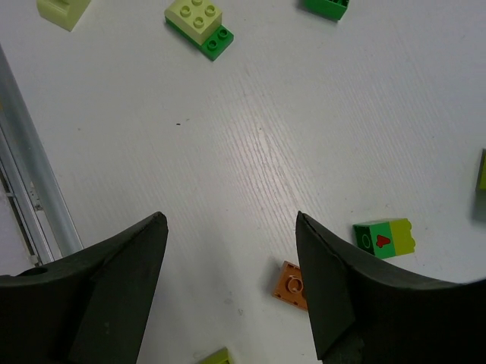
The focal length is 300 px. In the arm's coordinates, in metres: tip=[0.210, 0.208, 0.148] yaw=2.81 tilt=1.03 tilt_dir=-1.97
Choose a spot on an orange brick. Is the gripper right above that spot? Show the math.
Orange brick: at (290, 284)
Where the gripper would land: (220, 224)
Error right in the picture: about 0.060 m
Error up in the picture: about -0.052 m
Picture right, in the arm's axes = (cos(yaw), sin(yaw)) = (cos(2.81), sin(2.81)) = (-0.946, 0.326)
Picture up, in the arm's axes = (-sin(yaw), cos(yaw)) = (-0.326, -0.946)
Move = error right * picture right + error up * picture up = 0.060 * (-0.946, 0.326) + (-0.052) * (-0.326, -0.946) = (-0.040, 0.069) m
Target = tip + move = (0.210, 0.208) + (-0.040, 0.069) = (0.170, 0.277) m
Distance to move = sqrt((-0.040)^2 + 0.069^2) = 0.080 m
Lined up (within 0.02 m)? 0.080 >= 0.02, so no
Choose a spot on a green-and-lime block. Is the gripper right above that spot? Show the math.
Green-and-lime block: at (383, 239)
Where the gripper would land: (220, 224)
Error right in the picture: about 0.144 m
Error up in the picture: about -0.013 m
Picture right, in the arm's axes = (cos(yaw), sin(yaw)) = (cos(2.81), sin(2.81)) = (-0.946, 0.326)
Picture up, in the arm's axes = (-sin(yaw), cos(yaw)) = (-0.326, -0.946)
Move = error right * picture right + error up * picture up = 0.144 * (-0.946, 0.326) + (-0.013) * (-0.326, -0.946) = (-0.132, 0.059) m
Target = tip + move = (0.210, 0.208) + (-0.132, 0.059) = (0.078, 0.267) m
Distance to move = sqrt((-0.132)^2 + 0.059^2) = 0.145 m
Lined up (within 0.02 m)? 0.145 >= 0.02, so no
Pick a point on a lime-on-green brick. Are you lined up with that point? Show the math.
Lime-on-green brick: at (199, 26)
Where the gripper would land: (220, 224)
Error right in the picture: about -0.025 m
Error up in the picture: about 0.179 m
Picture right, in the arm's axes = (cos(yaw), sin(yaw)) = (cos(2.81), sin(2.81)) = (-0.946, 0.326)
Picture up, in the arm's axes = (-sin(yaw), cos(yaw)) = (-0.326, -0.946)
Move = error right * picture right + error up * picture up = -0.025 * (-0.946, 0.326) + 0.179 * (-0.326, -0.946) = (-0.035, -0.177) m
Target = tip + move = (0.210, 0.208) + (-0.035, -0.177) = (0.175, 0.031) m
Distance to move = sqrt((-0.035)^2 + (-0.177)^2) = 0.180 m
Lined up (within 0.02 m)? 0.180 >= 0.02, so no
